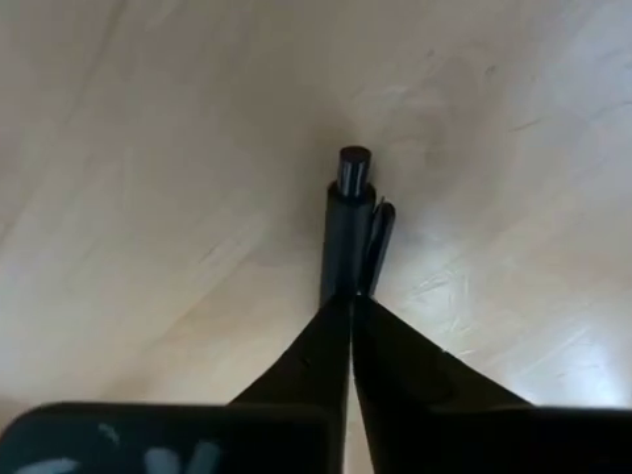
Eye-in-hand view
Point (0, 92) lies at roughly 67 millimetres from the camera.
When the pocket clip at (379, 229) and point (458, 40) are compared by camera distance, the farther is the pocket clip at (379, 229).
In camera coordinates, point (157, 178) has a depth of 82 millimetres.
